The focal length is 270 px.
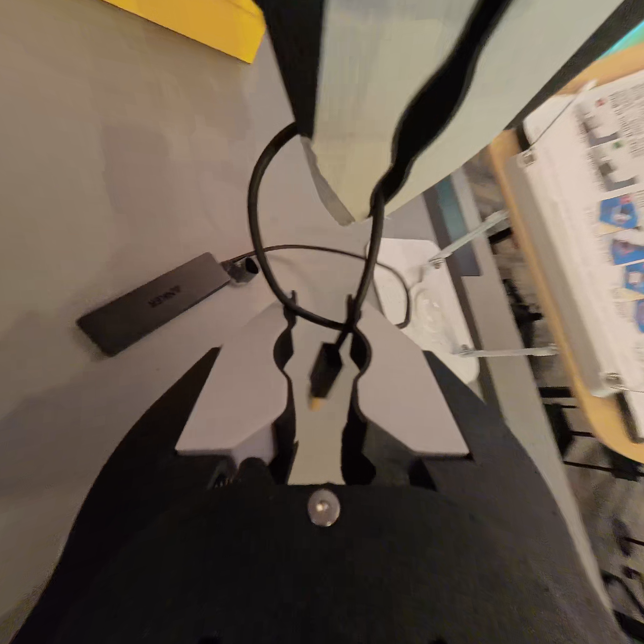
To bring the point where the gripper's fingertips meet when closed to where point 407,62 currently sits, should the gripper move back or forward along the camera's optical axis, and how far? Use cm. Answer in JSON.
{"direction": "back", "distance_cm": 9.9}

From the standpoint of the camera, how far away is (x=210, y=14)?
27.4 cm

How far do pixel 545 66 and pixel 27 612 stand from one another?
0.314 m

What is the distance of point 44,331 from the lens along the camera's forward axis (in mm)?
178

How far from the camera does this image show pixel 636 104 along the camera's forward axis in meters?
0.225

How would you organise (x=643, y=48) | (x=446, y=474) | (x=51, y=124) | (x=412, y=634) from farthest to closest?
(x=643, y=48), (x=51, y=124), (x=446, y=474), (x=412, y=634)

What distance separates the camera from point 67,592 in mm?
43

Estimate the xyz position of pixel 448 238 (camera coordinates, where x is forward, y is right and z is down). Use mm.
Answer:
(480, 225, -149)

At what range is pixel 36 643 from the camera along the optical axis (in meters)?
0.038

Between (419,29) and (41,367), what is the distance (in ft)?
0.812

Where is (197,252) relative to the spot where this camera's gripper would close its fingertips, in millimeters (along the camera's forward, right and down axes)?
(91, -113, -47)

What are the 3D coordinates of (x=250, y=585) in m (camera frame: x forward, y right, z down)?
(0.041, -0.011, 0.040)

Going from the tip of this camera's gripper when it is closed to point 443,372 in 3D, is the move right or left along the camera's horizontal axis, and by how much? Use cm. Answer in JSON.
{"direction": "right", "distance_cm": 3.8}

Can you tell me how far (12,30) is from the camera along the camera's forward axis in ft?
0.686

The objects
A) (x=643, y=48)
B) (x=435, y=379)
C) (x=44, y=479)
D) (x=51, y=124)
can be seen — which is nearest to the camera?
(x=435, y=379)

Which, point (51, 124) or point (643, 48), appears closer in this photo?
point (51, 124)

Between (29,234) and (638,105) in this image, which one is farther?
(638,105)

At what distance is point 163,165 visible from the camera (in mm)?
247

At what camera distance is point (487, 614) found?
0.126ft

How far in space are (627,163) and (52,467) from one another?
1.558 ft

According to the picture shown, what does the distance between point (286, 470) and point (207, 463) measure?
0.200 meters

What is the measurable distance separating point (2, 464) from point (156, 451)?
0.591 feet

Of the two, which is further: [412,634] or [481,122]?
[481,122]

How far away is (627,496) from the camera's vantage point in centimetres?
232.5

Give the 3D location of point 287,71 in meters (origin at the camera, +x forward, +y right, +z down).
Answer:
(0.051, -0.007, -0.047)

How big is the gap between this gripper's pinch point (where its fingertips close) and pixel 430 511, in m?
0.116

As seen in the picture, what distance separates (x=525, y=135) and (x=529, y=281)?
2.703m
